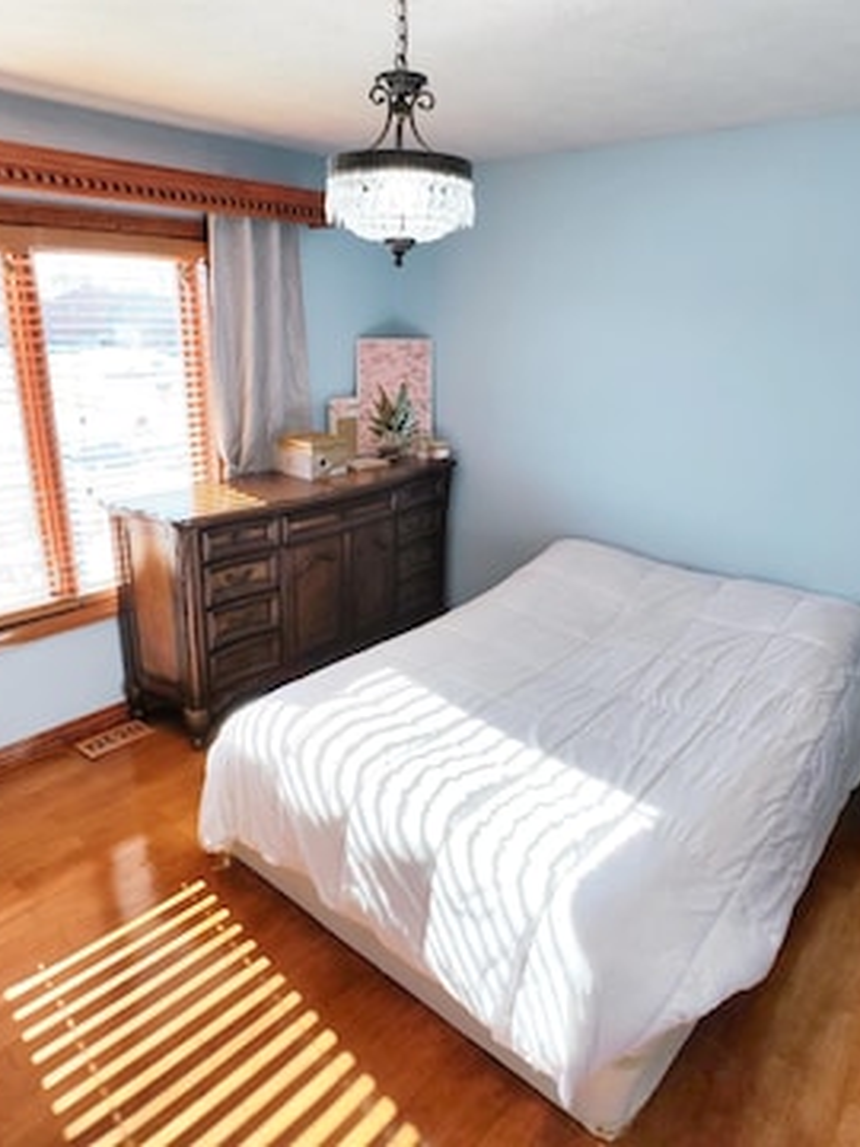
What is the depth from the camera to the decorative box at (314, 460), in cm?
323.0
